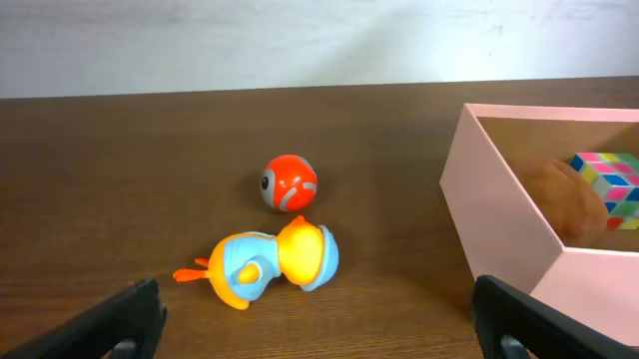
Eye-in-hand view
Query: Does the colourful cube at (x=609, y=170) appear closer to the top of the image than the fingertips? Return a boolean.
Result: true
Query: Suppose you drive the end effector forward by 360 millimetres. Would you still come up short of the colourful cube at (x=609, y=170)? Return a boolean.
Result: false
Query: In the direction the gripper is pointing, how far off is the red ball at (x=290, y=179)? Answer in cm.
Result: 20.9 centimetres
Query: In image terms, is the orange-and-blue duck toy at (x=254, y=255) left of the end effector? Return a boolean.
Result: true
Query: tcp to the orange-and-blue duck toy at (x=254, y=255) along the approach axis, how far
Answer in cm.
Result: 11.8 centimetres
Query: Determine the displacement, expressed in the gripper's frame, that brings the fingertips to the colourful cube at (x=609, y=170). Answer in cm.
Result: 27.7 centimetres to the right, 5.5 centimetres down and 21.1 centimetres forward
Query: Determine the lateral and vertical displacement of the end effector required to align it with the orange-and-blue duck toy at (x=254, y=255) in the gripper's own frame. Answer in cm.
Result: 4.9 centimetres to the left and 8.2 centimetres down
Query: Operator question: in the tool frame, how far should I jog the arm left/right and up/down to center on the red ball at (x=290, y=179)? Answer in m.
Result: 0.030 metres to the left and 0.063 metres down
